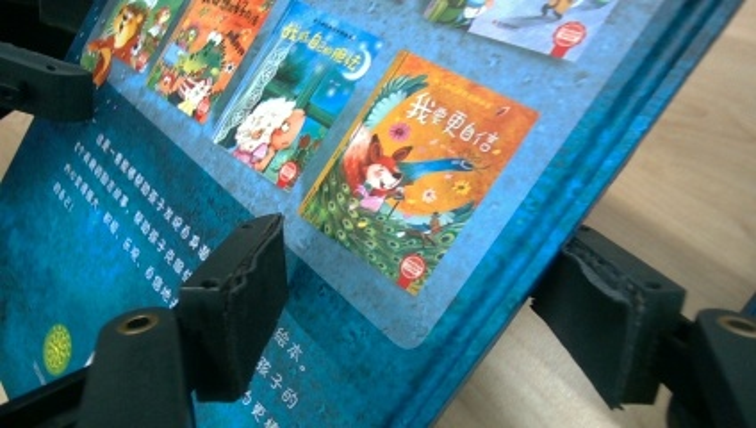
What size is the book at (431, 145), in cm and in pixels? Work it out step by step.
True span ≈ 4.6 cm
Opposite edges: (360, 257), (472, 83)
Apparent span = sqrt((472 - 360)^2 + (257 - 83)^2) = 207 px
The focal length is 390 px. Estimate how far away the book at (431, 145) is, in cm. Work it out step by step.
Depth = focal length * true span / apparent span = 390 * 4.6 / 207 = 8.7 cm
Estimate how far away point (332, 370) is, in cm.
8.8
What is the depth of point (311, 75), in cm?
10.2
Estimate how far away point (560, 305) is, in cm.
7.9
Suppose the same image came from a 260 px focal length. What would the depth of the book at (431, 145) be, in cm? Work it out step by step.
Depth = focal length * true span / apparent span = 260 * 4.6 / 207 = 5.8 cm
